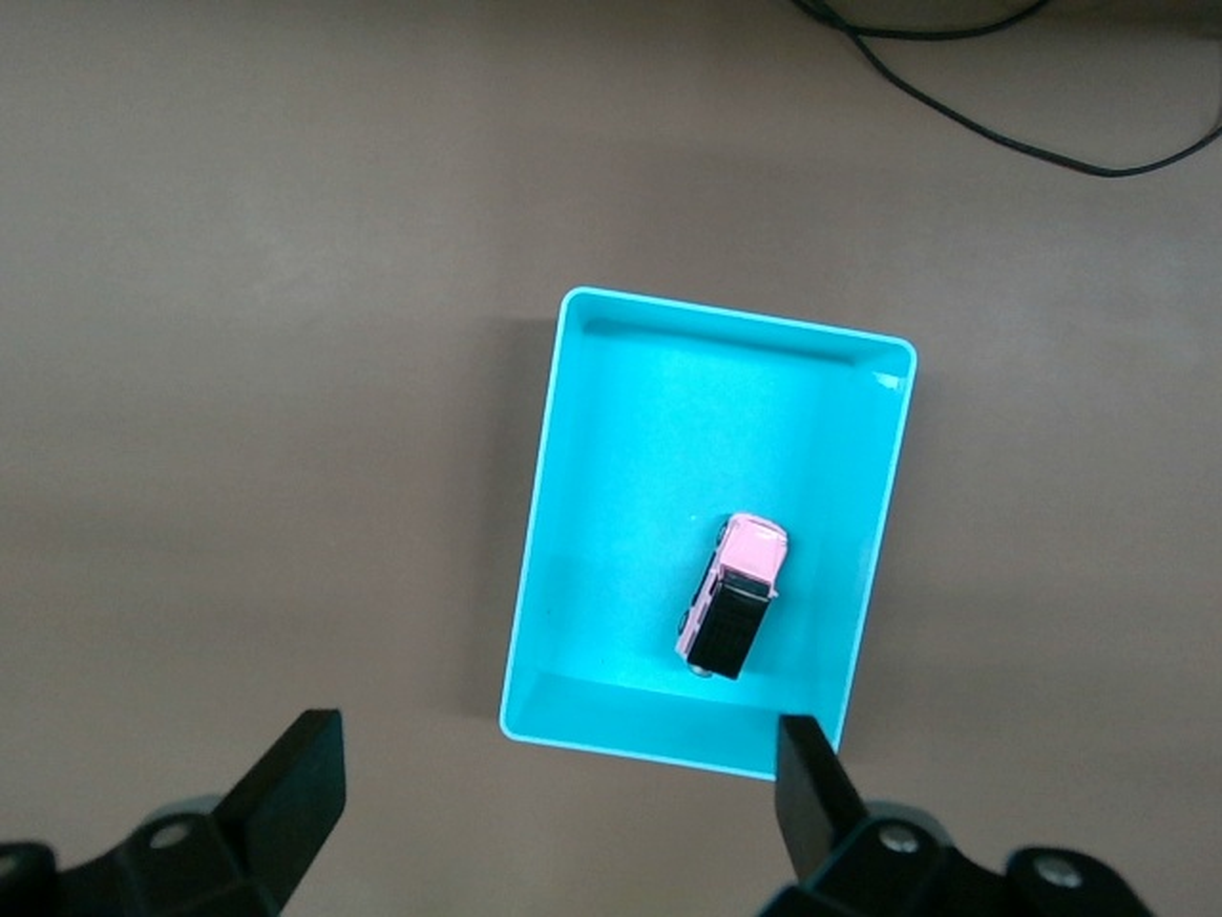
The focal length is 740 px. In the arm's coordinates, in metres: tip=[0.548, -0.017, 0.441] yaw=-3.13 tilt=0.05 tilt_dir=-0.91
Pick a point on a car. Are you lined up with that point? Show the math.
Car: at (722, 619)
Spot straight below the gripper: (613, 492)
Error right in the image ≈ 0.083 m
Error up in the image ≈ -0.092 m
Image right, in the arm's axes = (cos(yaw), sin(yaw)) = (cos(-3.13), sin(-3.13)) = (-1.000, -0.012)
Image up, in the arm's axes = (-sin(yaw), cos(yaw)) = (0.012, -1.000)
Move = error right * image right + error up * image up = 0.083 * (-1.000, -0.012) + (-0.092) * (0.012, -1.000) = (-0.084, 0.091) m
Goal = tip + move = (0.548, -0.017) + (-0.084, 0.091) = (0.464, 0.074) m
Length of the move = sqrt((-0.084)^2 + 0.091^2) = 0.124 m
Lined up (within 0.02 m)? 0.124 >= 0.02, so no
